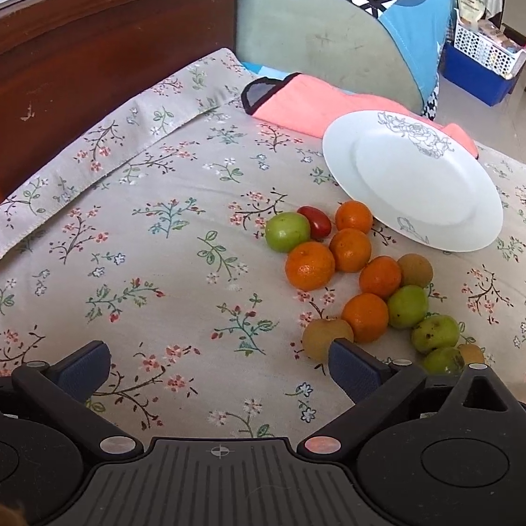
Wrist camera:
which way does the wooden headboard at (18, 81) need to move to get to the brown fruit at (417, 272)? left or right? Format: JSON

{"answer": "right"}

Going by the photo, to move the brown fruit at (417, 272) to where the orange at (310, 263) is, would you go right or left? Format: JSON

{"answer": "left"}

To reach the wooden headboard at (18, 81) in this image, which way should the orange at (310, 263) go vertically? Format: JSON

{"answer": "up"}

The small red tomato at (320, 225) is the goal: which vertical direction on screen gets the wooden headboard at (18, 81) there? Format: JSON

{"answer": "down"}

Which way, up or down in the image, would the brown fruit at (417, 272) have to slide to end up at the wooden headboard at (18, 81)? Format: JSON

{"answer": "up"}

